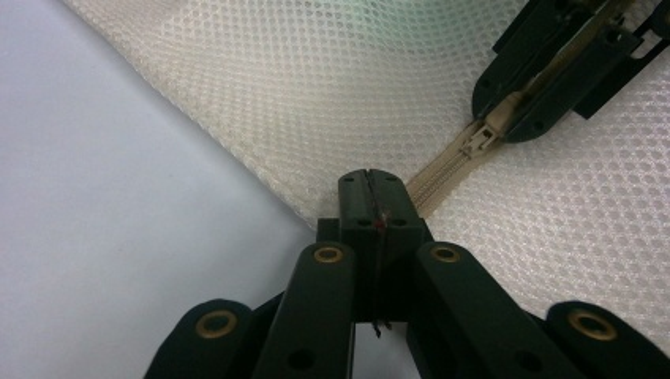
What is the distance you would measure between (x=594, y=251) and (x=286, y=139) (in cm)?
10.6

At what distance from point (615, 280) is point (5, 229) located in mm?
193

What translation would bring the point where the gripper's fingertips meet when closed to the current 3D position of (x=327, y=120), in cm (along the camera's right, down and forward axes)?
(-1.3, -3.5, 2.6)

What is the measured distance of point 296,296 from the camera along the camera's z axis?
60mm

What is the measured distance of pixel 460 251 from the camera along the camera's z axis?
7.2 centimetres

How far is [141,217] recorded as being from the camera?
121 millimetres

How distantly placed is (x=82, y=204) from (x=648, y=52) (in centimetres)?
18.6

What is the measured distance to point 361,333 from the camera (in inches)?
3.56

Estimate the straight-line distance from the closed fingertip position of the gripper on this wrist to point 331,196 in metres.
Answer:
0.015

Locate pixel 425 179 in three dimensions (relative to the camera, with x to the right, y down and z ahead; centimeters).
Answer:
(2.8, -0.3, 10.5)

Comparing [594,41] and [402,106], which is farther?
[402,106]

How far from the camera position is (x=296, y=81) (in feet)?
0.483

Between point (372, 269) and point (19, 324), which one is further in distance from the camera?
point (19, 324)

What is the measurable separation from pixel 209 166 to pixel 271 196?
0.091 ft

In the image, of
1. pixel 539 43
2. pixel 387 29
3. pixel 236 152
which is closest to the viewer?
pixel 539 43

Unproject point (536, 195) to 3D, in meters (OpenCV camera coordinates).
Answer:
(0.062, 0.002, 0.104)

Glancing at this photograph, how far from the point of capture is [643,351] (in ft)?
0.167

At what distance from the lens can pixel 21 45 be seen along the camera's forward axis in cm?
16.5

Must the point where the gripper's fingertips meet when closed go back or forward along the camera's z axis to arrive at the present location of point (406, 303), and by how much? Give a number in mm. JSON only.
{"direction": "back", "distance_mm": 35}

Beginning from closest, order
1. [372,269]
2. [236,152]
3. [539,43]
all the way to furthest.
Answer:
[372,269], [539,43], [236,152]

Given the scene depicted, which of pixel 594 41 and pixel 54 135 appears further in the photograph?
pixel 54 135

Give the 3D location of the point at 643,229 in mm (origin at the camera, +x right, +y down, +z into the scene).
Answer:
(87, 11, 96)

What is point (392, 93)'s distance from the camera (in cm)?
14.4

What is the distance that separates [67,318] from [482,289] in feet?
0.392

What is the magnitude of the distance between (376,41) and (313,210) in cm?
8.9

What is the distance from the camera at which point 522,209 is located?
0.334ft

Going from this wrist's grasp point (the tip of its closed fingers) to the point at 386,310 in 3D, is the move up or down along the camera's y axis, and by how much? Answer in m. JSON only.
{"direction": "down", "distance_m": 0.020}
